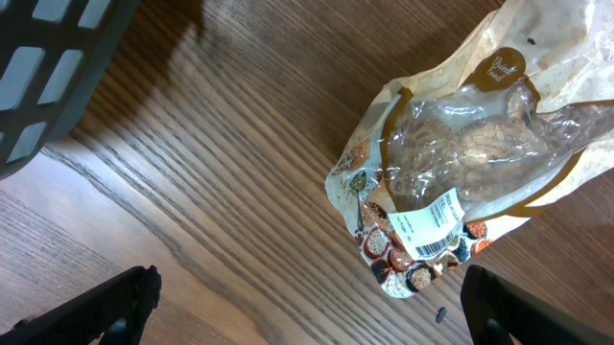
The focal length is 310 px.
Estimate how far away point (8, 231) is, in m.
0.203
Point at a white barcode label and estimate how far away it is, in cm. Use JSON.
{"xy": [427, 226], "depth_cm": 17.4}
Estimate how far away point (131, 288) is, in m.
0.085
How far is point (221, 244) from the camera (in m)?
0.207
